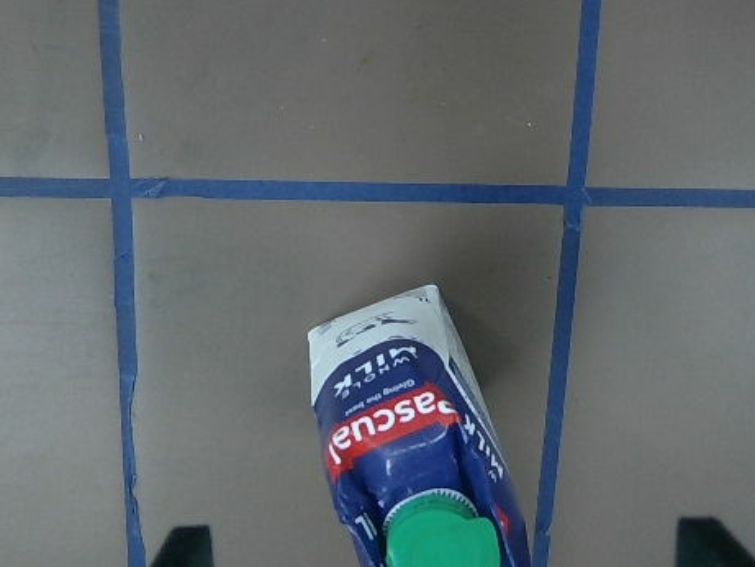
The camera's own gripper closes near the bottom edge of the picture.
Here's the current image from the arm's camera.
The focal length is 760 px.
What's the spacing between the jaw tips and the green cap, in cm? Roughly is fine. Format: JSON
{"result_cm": 8}

